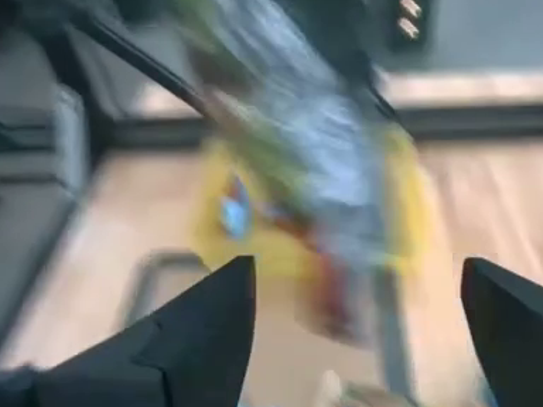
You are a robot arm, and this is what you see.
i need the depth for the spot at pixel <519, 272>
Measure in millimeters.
Depth: 470mm.
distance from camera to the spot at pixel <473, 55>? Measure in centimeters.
249.0cm from the camera.
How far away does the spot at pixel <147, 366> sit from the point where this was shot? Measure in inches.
About 2.4in from the camera.
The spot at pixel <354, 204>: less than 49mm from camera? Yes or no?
No.
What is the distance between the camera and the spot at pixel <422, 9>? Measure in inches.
Maybe 96.9in.
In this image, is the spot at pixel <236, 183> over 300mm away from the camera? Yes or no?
Yes.
